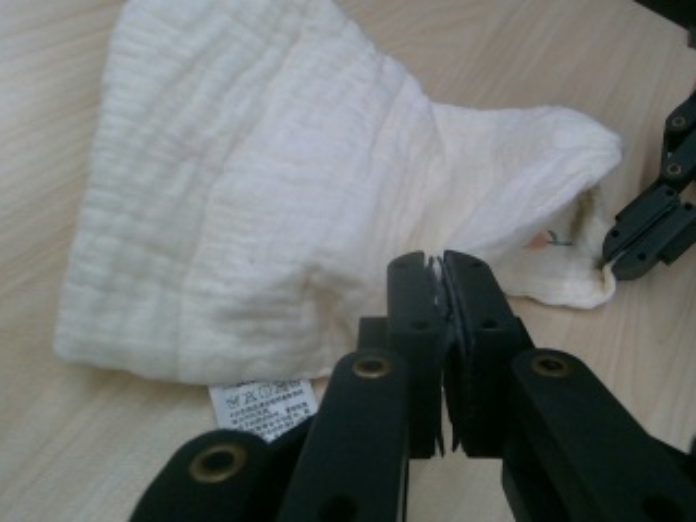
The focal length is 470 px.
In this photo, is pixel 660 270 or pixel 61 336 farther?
pixel 660 270

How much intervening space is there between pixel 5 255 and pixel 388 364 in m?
0.142

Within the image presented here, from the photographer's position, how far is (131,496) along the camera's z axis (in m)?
0.126

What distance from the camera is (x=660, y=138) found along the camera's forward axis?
11.27 inches

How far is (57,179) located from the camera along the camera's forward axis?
0.177 m

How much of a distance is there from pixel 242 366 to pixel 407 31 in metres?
0.238

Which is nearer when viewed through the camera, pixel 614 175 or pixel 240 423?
pixel 240 423

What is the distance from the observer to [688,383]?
0.592 ft

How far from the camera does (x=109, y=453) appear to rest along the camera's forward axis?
0.428ft

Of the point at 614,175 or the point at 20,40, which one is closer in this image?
the point at 20,40

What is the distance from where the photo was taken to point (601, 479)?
0.047 meters

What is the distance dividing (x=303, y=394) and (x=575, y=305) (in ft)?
0.387

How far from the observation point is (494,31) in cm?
31.7

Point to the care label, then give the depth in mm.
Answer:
(264,403), 145 mm

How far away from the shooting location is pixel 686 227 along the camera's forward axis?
7.02 inches

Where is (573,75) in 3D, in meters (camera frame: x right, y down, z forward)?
(0.153, -0.126, 0.307)

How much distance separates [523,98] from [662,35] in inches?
8.62

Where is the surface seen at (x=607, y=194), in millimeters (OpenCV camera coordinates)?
(139, -35, 240)
